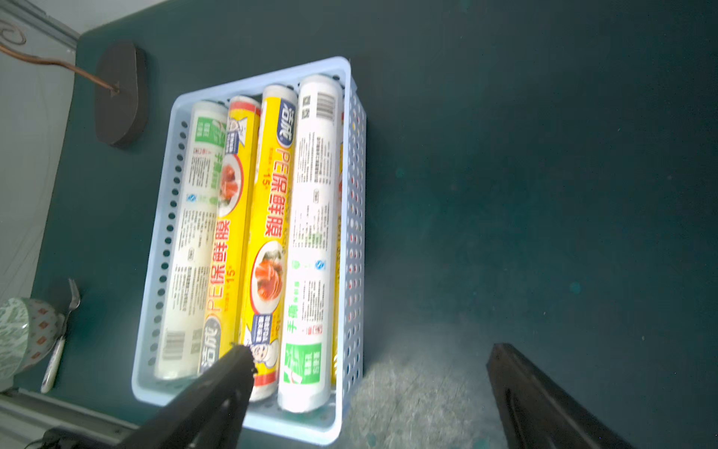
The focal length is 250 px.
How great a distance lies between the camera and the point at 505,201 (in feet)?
0.904

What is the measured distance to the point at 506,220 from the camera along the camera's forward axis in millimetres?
272

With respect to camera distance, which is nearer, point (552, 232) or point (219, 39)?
point (552, 232)

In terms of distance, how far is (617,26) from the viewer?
269 millimetres

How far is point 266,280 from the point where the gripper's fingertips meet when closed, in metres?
0.186

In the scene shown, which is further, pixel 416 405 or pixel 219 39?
pixel 219 39

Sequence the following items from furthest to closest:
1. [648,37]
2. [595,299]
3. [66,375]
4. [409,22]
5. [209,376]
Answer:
[66,375]
[409,22]
[648,37]
[595,299]
[209,376]

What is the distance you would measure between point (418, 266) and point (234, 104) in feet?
0.916

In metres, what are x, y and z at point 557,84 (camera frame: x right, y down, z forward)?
(0.214, -0.140, 0.278)

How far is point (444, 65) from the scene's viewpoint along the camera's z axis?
32.0cm

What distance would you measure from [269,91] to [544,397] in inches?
12.62

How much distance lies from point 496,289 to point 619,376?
11.7cm

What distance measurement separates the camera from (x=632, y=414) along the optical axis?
218mm

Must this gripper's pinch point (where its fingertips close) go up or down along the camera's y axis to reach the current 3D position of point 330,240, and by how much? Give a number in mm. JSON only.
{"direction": "up", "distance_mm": 32}

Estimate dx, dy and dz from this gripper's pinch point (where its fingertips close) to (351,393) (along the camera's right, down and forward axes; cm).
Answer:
(-1.3, 10.9, 15.3)

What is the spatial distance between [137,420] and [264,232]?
1.212ft

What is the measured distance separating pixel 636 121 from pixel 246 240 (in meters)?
0.419

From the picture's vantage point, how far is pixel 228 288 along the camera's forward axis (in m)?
0.268

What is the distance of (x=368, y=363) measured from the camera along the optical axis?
0.291m

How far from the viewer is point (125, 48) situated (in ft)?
1.630

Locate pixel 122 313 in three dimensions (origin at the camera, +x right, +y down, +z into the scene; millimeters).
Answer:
(-397, 142, 413)

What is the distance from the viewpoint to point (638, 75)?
0.257m

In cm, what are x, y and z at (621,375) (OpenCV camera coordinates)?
(23.1, 13.0, 22.4)

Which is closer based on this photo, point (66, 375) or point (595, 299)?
point (595, 299)

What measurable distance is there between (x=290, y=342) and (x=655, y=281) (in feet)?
1.099

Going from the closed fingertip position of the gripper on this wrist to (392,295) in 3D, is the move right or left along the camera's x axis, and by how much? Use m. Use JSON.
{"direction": "right", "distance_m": 0.033}

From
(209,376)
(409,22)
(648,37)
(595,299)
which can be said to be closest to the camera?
(209,376)
